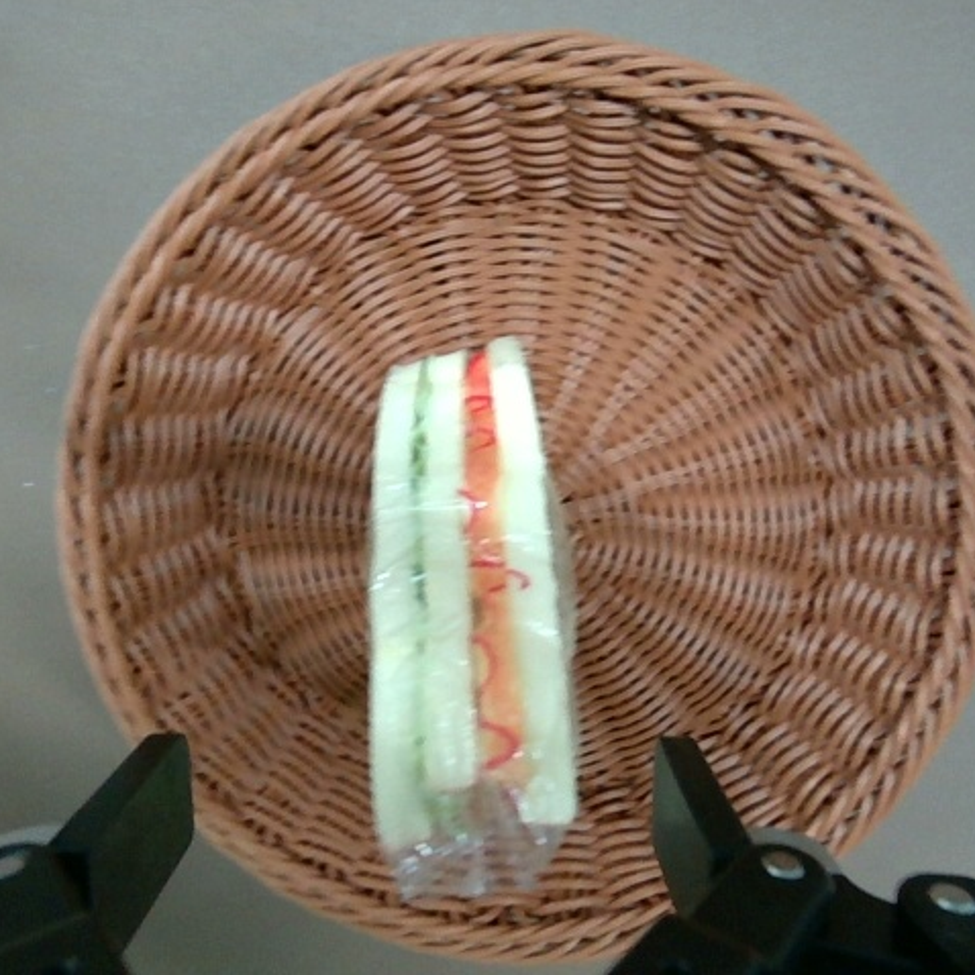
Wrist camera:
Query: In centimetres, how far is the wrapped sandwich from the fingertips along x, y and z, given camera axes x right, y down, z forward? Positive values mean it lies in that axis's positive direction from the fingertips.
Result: (0.7, -2.3, 4.0)
